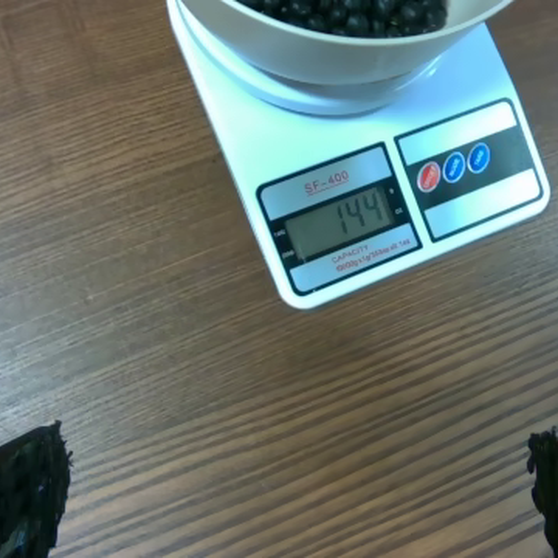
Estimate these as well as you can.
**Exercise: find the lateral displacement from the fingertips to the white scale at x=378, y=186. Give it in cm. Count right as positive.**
+3.2

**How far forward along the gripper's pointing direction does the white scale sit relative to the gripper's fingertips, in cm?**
16.8

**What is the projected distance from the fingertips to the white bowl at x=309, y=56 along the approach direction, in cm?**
11.9

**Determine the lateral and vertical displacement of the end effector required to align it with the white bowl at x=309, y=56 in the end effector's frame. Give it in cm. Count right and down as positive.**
-0.1, -6.5

